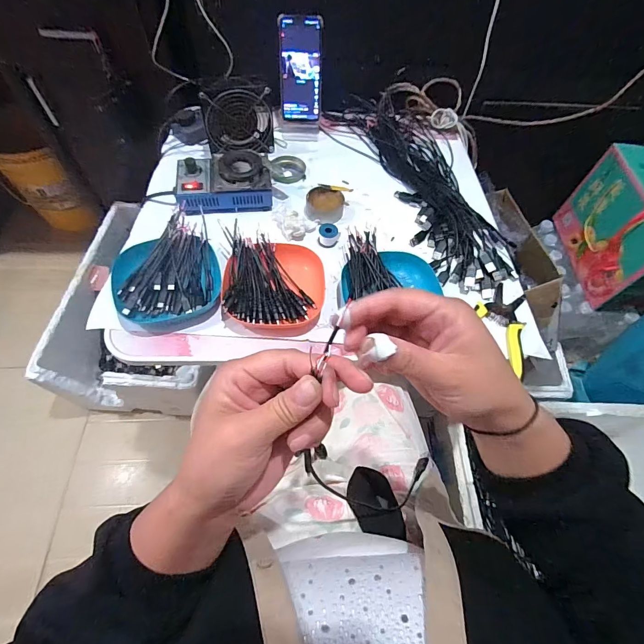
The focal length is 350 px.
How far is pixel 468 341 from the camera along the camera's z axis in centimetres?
22.6

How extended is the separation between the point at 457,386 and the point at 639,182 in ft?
2.93

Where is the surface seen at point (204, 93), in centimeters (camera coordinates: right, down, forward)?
(-18.6, -36.3, 56.4)

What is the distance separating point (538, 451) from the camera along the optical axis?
0.849ft

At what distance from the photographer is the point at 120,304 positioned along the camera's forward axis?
1.490 ft

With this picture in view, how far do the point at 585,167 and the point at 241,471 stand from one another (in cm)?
110.3

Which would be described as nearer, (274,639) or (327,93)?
(274,639)

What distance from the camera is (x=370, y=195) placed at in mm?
630

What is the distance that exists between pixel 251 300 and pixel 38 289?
1.18 meters

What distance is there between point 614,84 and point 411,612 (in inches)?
38.30

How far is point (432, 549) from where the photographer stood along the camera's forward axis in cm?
27.6

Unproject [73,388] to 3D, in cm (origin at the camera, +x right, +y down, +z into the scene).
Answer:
(-55.8, 14.9, 79.5)

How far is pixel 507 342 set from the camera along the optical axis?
0.48 metres

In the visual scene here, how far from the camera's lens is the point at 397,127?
717 mm

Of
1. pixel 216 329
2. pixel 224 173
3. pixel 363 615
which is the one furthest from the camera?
pixel 224 173

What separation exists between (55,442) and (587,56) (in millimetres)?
1441

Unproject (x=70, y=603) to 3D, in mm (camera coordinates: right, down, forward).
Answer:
(-173, 194, 243)

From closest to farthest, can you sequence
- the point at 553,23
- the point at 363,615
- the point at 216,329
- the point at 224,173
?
the point at 363,615, the point at 216,329, the point at 224,173, the point at 553,23

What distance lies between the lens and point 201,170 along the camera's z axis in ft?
1.90

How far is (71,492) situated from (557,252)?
1.39 m

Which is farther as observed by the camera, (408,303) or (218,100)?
(218,100)

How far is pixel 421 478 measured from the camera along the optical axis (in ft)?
1.52
